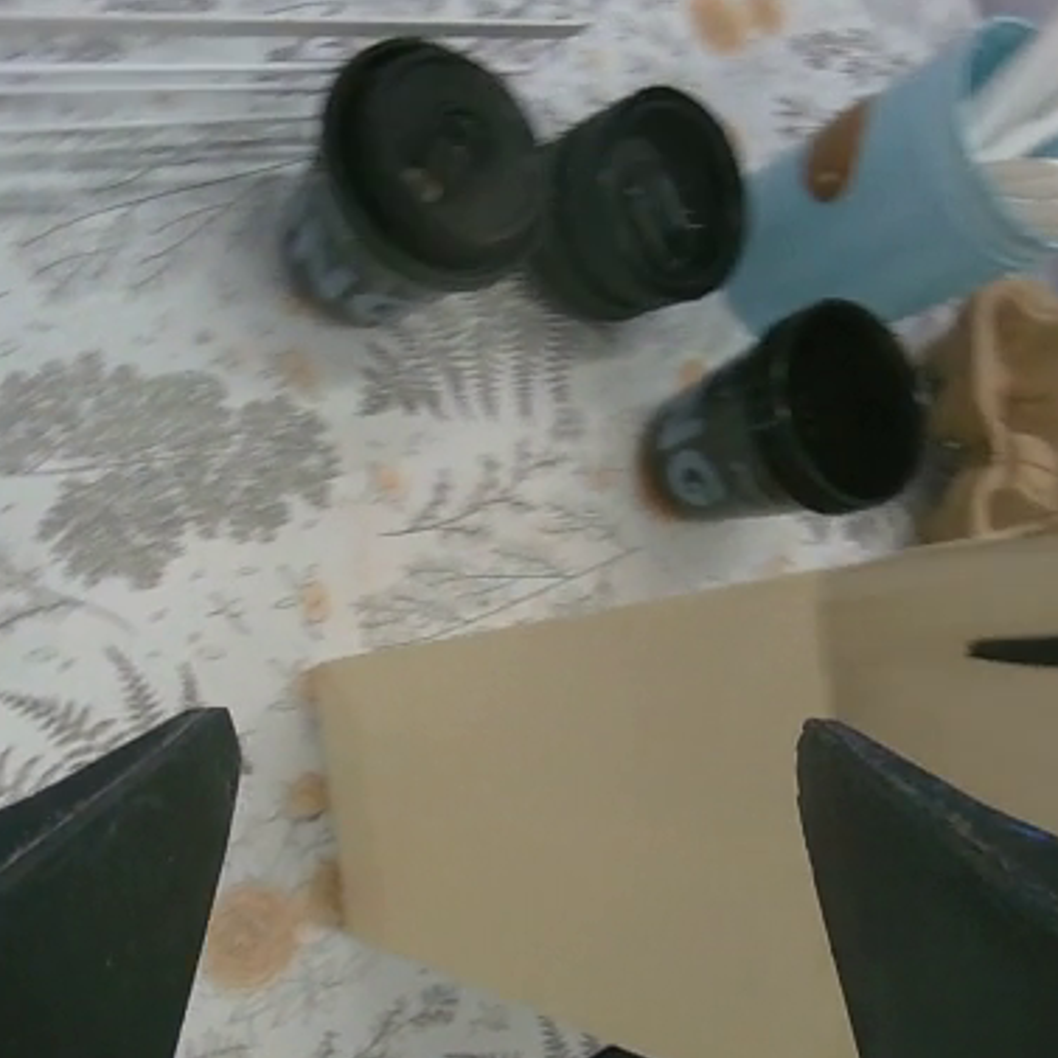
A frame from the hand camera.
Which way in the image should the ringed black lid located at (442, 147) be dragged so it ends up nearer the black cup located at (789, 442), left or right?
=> Right.
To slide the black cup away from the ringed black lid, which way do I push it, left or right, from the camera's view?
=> Right.
